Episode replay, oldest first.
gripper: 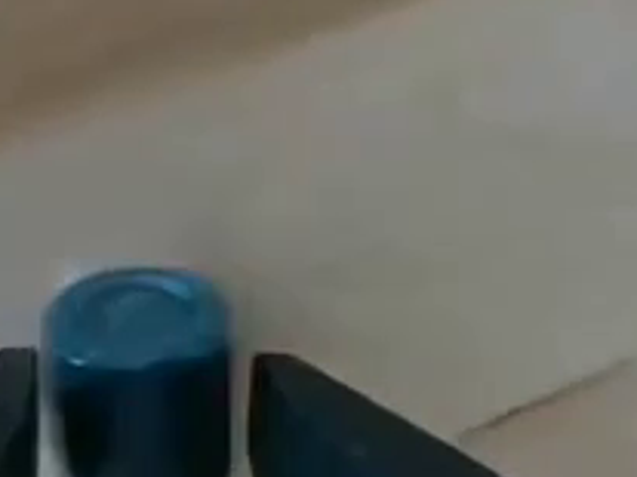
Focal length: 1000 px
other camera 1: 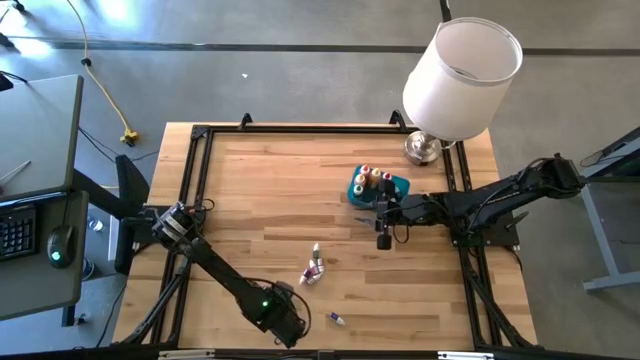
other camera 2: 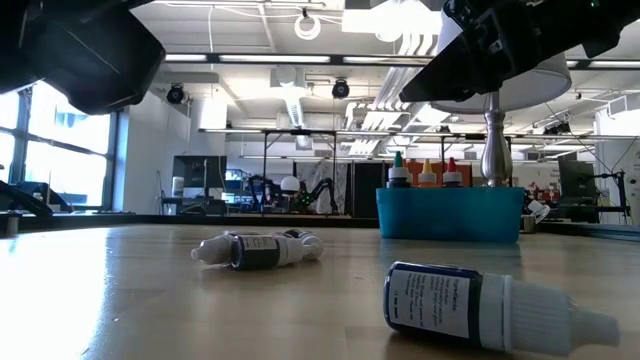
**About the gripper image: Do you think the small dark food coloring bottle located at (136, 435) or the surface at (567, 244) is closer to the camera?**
The small dark food coloring bottle located at (136, 435).

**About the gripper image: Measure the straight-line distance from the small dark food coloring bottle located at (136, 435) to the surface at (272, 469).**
0.014m.

